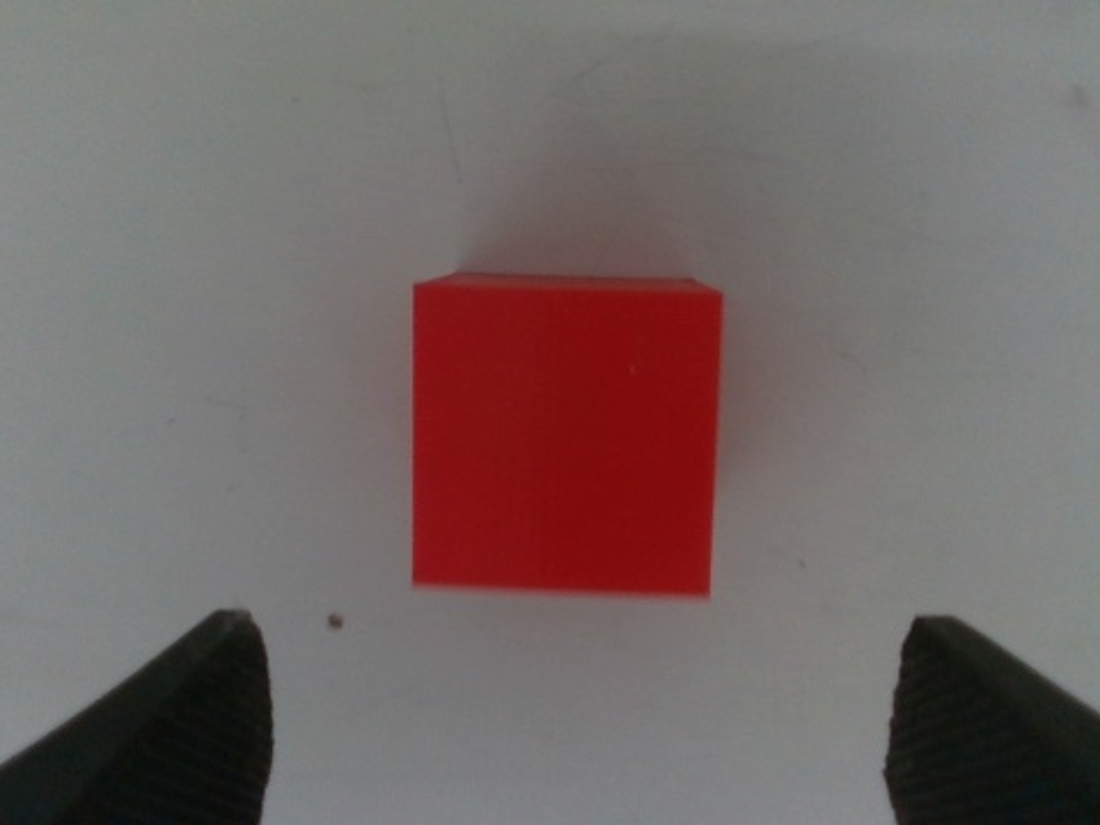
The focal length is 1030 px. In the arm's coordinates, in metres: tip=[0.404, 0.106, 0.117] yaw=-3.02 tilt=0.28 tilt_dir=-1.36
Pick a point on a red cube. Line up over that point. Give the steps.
Red cube: at (562, 363)
Where the gripper would land: (568, 589)
Offset right in the picture ≈ -0.001 m
Offset up in the picture ≈ 0.037 m
Picture right, in the arm's axes = (cos(yaw), sin(yaw)) = (cos(-3.02), sin(-3.02)) = (-0.993, -0.121)
Picture up, in the arm's axes = (-sin(yaw), cos(yaw)) = (0.121, -0.993)
Move = offset right * picture right + offset up * picture up = -0.001 * (-0.993, -0.121) + 0.037 * (0.121, -0.993) = (0.005, -0.037) m
Target = tip + move = (0.404, 0.106) + (0.005, -0.037) = (0.409, 0.069) m
Length of the move = sqrt(0.005^2 + (-0.037)^2) = 0.037 m
Lined up before moving (within 0.02 m)? 0.037 >= 0.02, so no
